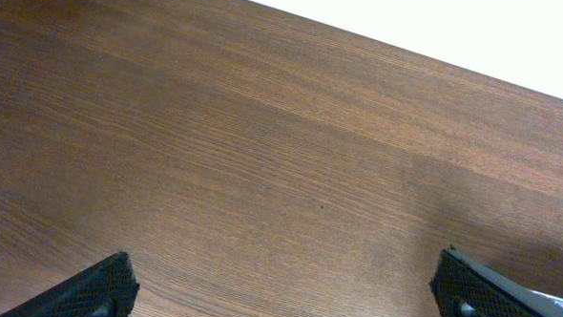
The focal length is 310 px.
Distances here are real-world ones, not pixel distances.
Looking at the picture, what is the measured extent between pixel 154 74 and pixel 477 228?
1.565 ft

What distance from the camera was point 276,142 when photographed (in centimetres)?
41.0

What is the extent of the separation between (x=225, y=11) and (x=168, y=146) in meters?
0.21

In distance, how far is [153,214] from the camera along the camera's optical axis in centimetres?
38.3

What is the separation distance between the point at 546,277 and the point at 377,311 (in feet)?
0.74

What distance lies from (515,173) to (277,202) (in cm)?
32.9

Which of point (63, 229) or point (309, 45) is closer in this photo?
point (63, 229)

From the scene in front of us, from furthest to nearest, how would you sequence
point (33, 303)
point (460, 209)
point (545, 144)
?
point (545, 144) → point (460, 209) → point (33, 303)

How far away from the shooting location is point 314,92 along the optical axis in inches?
16.90

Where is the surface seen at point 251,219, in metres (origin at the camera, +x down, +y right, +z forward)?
(0.075, -0.037, 0.386)

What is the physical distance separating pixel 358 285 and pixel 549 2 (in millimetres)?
376

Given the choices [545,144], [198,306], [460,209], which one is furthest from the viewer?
[545,144]

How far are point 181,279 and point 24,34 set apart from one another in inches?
15.74

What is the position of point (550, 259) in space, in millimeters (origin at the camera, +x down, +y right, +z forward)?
(130, 347, 390)

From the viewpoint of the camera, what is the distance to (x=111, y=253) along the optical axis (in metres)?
0.37

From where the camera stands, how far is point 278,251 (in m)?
0.38

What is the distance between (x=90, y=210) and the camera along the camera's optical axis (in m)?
0.38

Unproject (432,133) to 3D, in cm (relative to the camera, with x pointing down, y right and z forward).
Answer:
(-3.5, 20.9, 42.3)

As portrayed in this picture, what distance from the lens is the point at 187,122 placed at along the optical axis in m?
0.41

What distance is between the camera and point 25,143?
0.40 metres

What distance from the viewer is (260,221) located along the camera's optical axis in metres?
0.39

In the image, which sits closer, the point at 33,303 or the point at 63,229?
the point at 33,303

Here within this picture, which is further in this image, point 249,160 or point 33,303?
point 249,160
